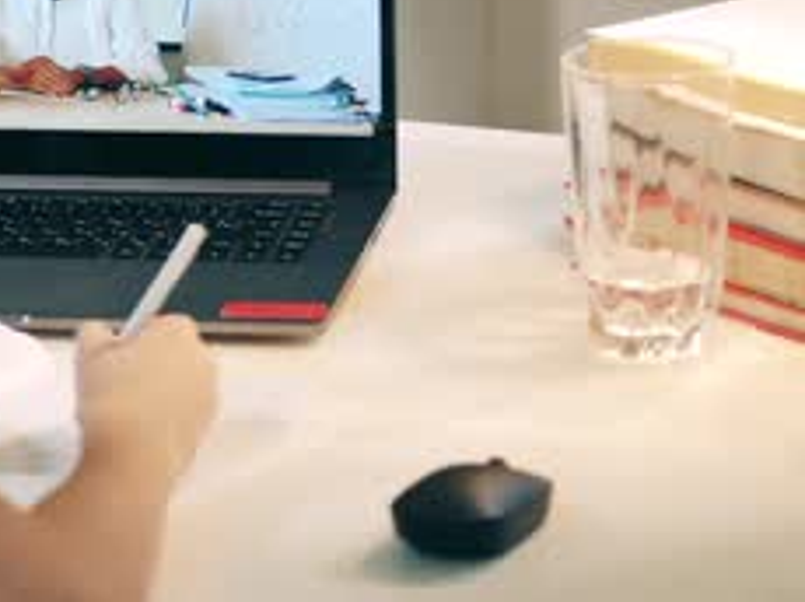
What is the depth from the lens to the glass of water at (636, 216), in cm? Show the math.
Edge pixels: (642, 40), (642, 360)
True span across the view ≈ 16.7 cm
Span in pixels = 360 - 40 = 320 px
Focal length ≈ 4520 px
Distance = focal length · true span / span in pixels = 4520 · 16.7 / 320 = 235.9 cm
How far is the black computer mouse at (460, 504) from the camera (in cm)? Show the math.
Edge pixels: (390, 517), (552, 494)
True span across the view ≈ 7.7 cm
Span in pixels = √((552 - 390)² + (517 - 494)²) = 164 px
Distance = focal length · true span / span in pixels = 4520 · 7.7 / 164 = 212.2 cm
